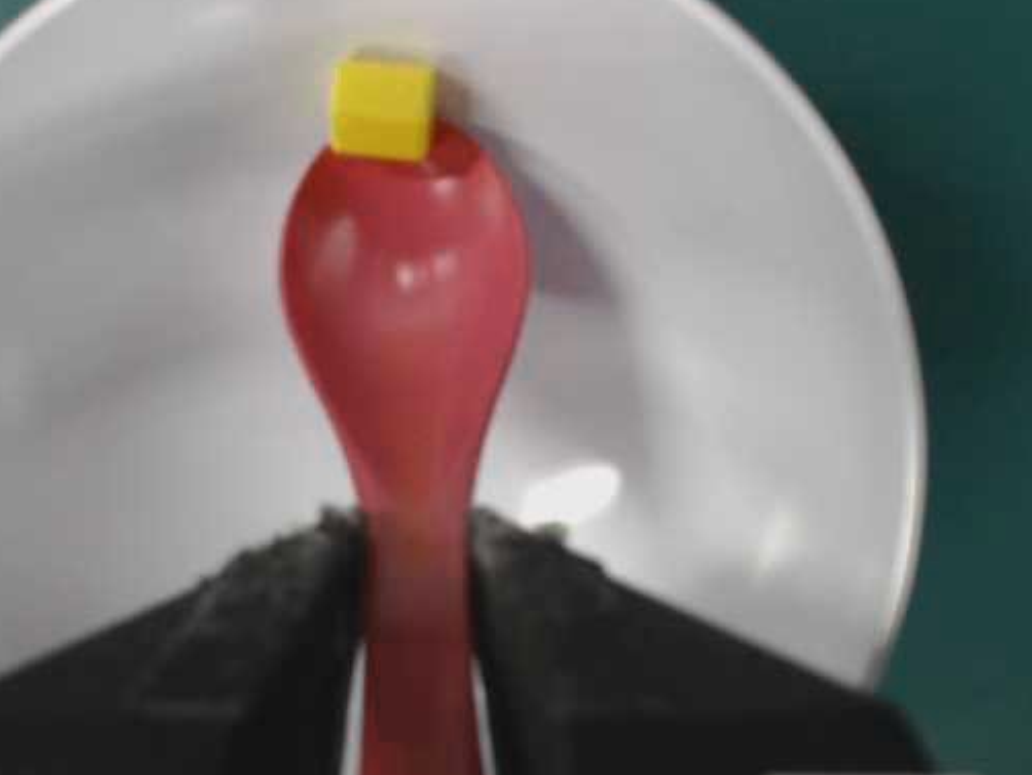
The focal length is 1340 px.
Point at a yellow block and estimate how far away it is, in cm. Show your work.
Location: (381, 107)
Opposite edges: (329, 102), (433, 114)
Apparent size = √((433 − 329)² + (114 − 102)²) = 105 px
True size ≈ 1.5 cm
Depth = focal length × true size / apparent size = 1340 × 1.5 / 105 = 19.1 cm
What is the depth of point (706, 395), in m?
0.214
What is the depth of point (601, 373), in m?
0.227
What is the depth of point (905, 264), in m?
0.242
